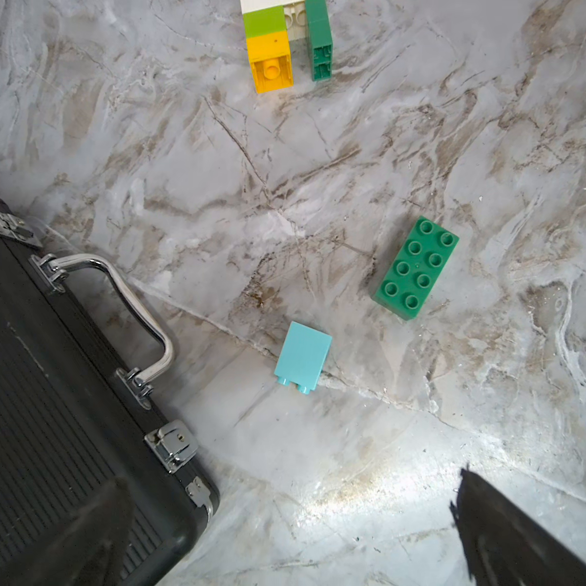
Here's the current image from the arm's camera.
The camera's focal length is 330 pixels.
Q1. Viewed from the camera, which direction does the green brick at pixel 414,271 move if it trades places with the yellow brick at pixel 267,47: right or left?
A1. left

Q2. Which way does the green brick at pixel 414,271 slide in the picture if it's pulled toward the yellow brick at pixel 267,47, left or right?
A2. left

